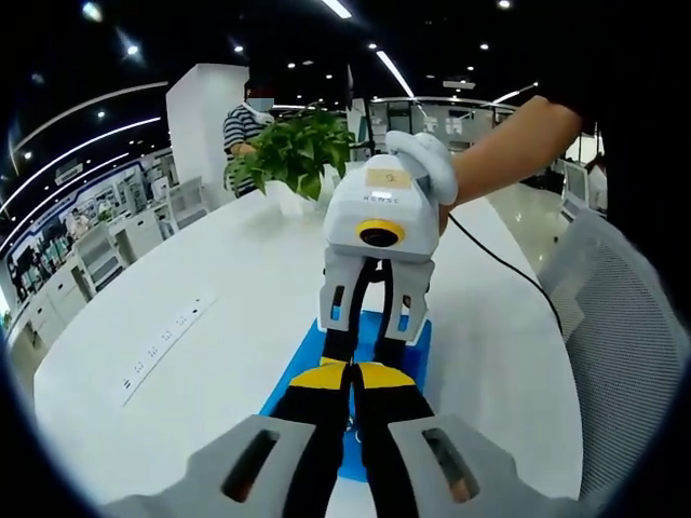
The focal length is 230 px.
Given point (206, 254) and point (286, 398), return the one farther from the camera. Tell me briefly.
=> It's point (206, 254).
Given point (251, 431) and point (316, 304), return the one farther from the camera. Tell me briefly.
=> It's point (316, 304).
Given point (470, 302) and point (432, 343), return the one farther from the camera. Tell me briefly.
=> It's point (470, 302).
Given 110 centimeters, is point (524, 209) nearer the camera than that? (Y/N)
=> N
Determine the distance from point (251, 431) to point (316, 304). [centimetres] Tell me briefly.
=> About 29.3 centimeters apart.
How far is it from point (206, 254) over to point (286, 398)? [centimetres] Tell me briefly.
=> I get 60.4 centimeters.
